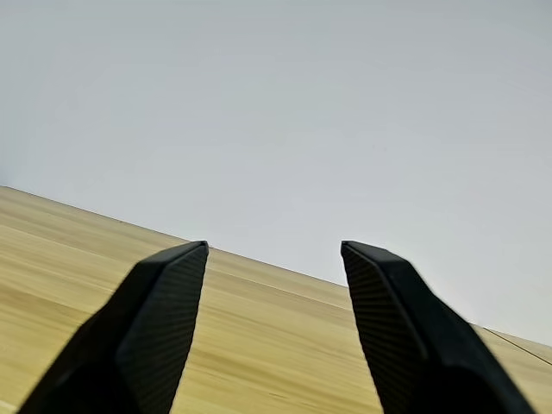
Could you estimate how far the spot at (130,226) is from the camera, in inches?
29.0 in.

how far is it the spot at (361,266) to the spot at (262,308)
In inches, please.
15.0 in.

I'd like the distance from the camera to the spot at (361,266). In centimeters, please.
8.2 cm.

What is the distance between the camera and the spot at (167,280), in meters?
0.070 m.

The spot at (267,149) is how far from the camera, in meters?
0.712 m.

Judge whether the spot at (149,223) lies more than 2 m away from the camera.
No.

